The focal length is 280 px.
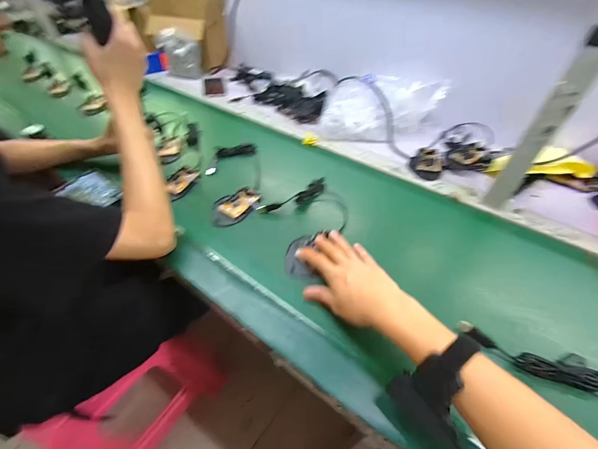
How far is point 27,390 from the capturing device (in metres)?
0.56

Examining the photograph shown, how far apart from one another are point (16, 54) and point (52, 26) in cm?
27.5

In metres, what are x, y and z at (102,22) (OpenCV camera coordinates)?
(-0.283, -0.290, 0.405)

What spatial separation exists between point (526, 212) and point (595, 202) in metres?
0.17

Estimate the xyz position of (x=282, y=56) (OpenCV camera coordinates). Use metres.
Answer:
(-0.056, -0.576, 0.968)

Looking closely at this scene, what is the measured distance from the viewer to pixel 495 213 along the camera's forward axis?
1.799ft

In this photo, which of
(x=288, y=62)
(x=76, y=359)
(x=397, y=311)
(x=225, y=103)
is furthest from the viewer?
(x=288, y=62)

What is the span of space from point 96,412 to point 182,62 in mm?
1031

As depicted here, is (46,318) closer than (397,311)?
No

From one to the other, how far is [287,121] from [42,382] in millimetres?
817

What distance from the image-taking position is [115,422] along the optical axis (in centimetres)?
87.2

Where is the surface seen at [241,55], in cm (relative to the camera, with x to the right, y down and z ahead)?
(-20.8, -61.1, 102.0)

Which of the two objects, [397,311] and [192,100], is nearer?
[397,311]

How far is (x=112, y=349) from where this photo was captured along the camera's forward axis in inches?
27.14

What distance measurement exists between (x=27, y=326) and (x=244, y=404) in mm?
668

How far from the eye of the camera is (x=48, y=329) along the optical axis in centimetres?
57.4

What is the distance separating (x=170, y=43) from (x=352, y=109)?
0.66m

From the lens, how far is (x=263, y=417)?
0.95m

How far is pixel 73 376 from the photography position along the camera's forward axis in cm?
63.5

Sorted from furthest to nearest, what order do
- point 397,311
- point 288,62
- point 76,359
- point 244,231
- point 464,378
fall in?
point 288,62
point 76,359
point 244,231
point 397,311
point 464,378

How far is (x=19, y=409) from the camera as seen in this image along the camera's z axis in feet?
1.85

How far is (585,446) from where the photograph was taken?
19.3 cm

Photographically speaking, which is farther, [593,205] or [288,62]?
[288,62]
